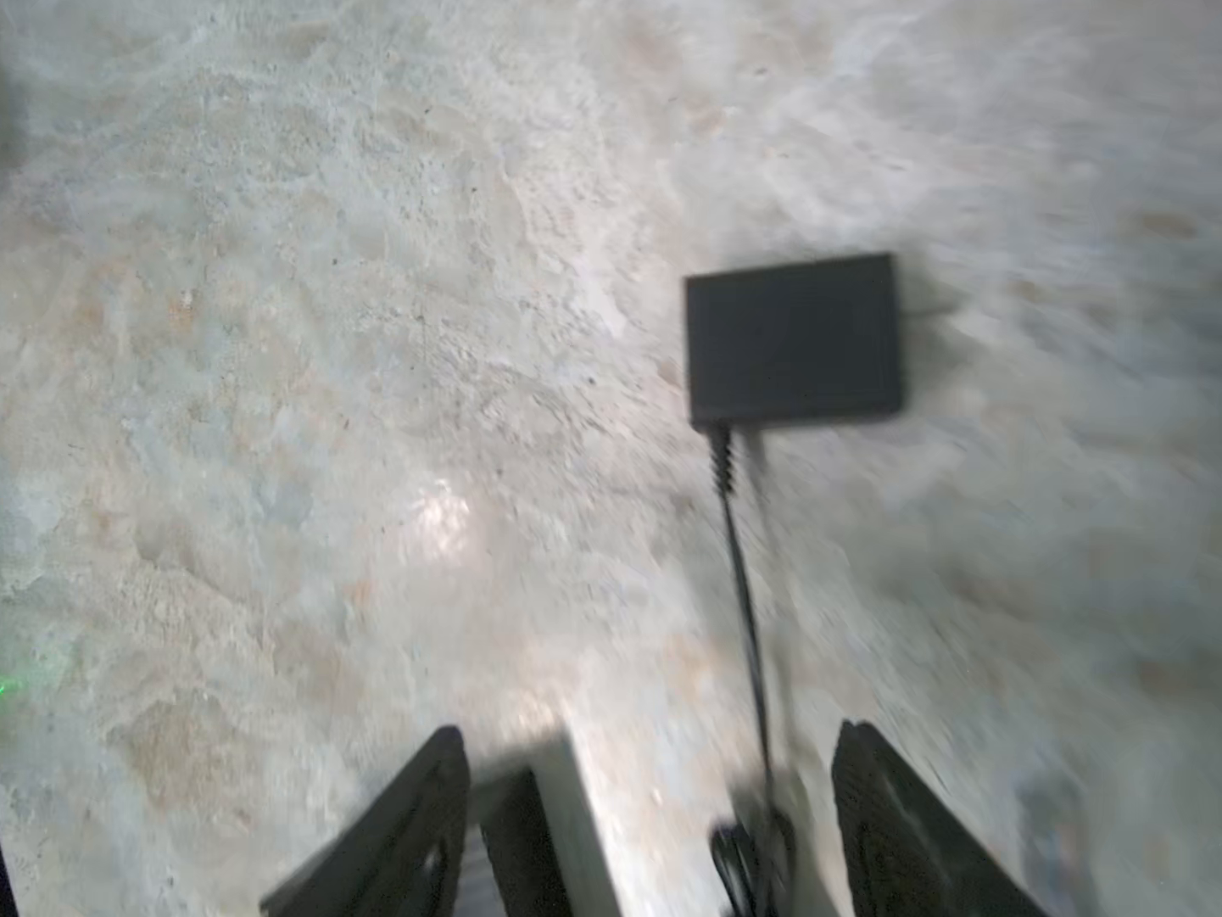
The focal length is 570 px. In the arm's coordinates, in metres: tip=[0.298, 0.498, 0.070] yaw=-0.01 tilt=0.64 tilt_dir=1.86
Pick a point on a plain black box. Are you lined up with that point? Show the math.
Plain black box: at (794, 354)
Where the gripper would land if lowered straight down: (692, 663)
Gap right in the picture ≈ 0.027 m
Gap up in the picture ≈ 0.070 m
Picture right, in the arm's axes = (cos(yaw), sin(yaw)) = (cos(-0.01), sin(-0.01)) = (1.000, -0.010)
Picture up, in the arm's axes = (-sin(yaw), cos(yaw)) = (0.010, 1.000)
Move = gap right × picture right + gap up × picture up = 0.027 × (1.000, -0.010) + 0.070 × (0.010, 1.000) = (0.028, 0.070) m
Goal = tip + move = (0.298, 0.498) + (0.028, 0.070) = (0.326, 0.568) m
Distance to move = √(0.028² + 0.070²) = 0.075 m
Lined up (within 0.02 m)? 0.075 ≥ 0.02, so no
